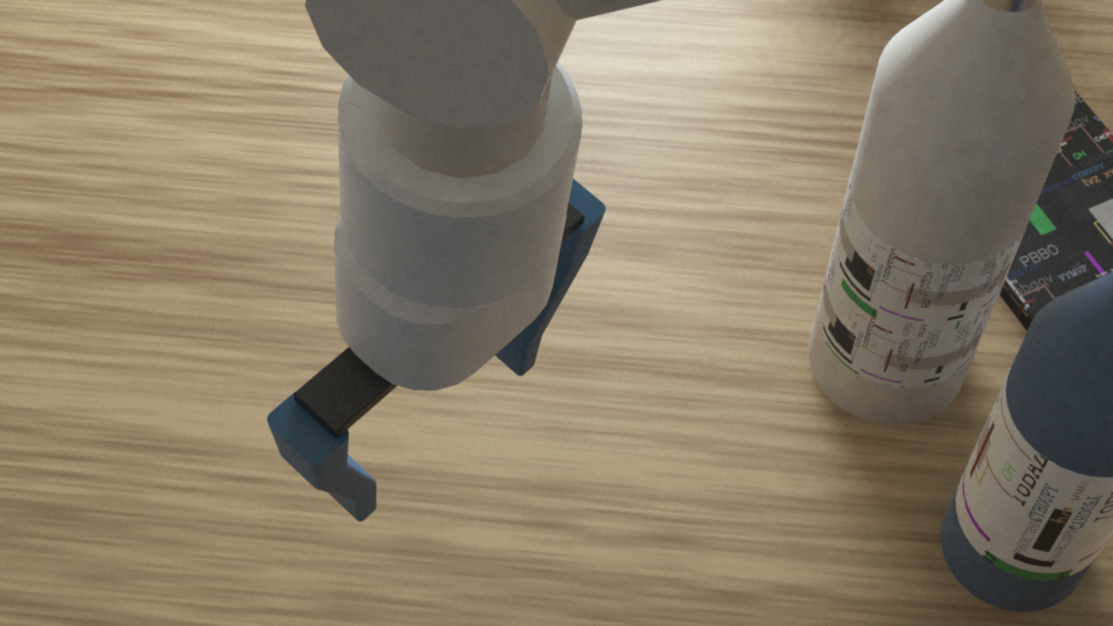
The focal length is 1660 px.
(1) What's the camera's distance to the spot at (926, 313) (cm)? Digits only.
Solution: 81.9
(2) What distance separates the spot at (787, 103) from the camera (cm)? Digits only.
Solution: 103.8
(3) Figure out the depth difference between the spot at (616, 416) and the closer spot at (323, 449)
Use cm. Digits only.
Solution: 36.3
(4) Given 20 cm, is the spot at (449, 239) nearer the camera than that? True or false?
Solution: False.
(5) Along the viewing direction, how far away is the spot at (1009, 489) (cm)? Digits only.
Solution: 77.1
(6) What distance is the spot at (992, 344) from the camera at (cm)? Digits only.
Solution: 94.2
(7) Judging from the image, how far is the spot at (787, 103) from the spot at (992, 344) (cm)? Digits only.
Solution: 20.5
